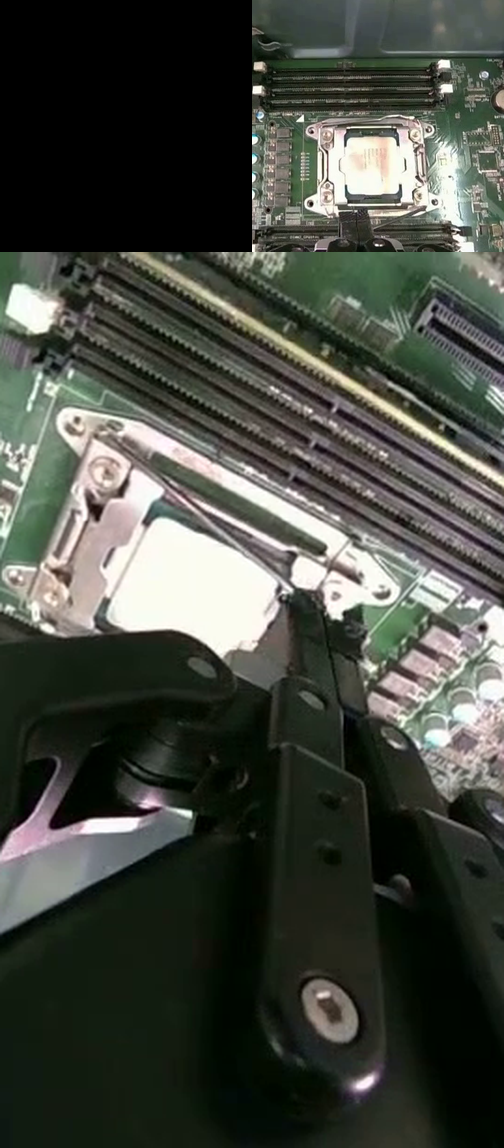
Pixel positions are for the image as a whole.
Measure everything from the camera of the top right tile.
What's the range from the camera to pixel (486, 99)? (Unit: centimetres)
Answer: around 25.3 cm
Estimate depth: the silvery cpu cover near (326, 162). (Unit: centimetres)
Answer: around 21.8 cm
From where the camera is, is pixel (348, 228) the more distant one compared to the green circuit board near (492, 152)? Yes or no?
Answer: no
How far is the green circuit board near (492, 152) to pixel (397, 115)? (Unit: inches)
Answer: around 3.2 in
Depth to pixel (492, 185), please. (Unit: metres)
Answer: around 0.238 m
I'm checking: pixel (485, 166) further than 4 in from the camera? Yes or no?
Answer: yes
